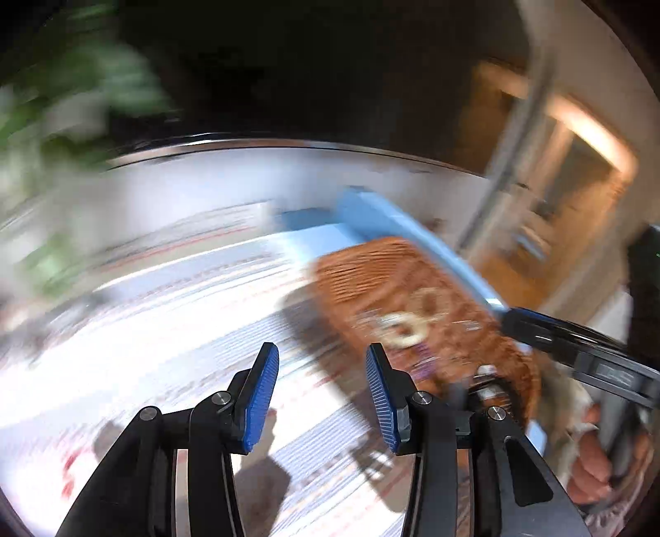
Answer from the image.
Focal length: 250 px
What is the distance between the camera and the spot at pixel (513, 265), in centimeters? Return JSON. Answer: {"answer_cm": 254.3}
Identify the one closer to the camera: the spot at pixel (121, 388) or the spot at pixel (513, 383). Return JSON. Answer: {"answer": "spot at pixel (121, 388)"}
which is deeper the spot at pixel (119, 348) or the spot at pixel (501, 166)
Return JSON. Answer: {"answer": "spot at pixel (501, 166)"}
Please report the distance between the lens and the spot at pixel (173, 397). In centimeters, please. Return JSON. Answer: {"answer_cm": 18.4}
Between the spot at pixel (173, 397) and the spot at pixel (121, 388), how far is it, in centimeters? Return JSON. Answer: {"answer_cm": 5.7}
